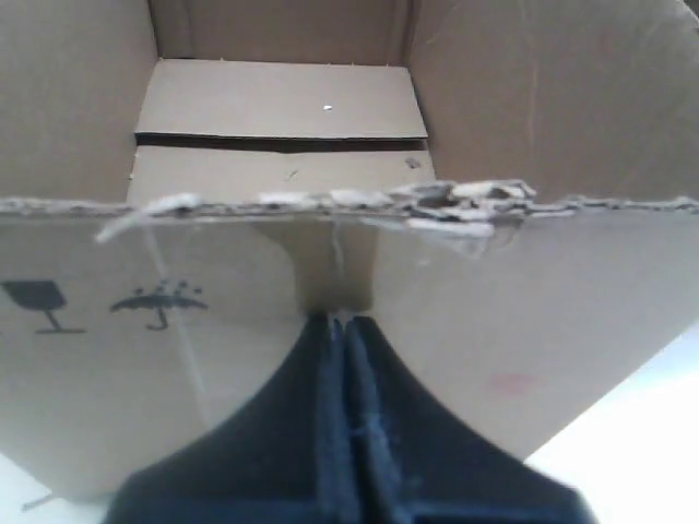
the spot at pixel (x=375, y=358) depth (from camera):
4 in
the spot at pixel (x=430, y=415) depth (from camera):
3 in
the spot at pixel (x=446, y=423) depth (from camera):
3 in
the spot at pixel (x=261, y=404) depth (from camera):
3 in
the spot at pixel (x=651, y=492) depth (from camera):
10 in
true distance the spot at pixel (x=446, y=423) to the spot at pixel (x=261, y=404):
1 in
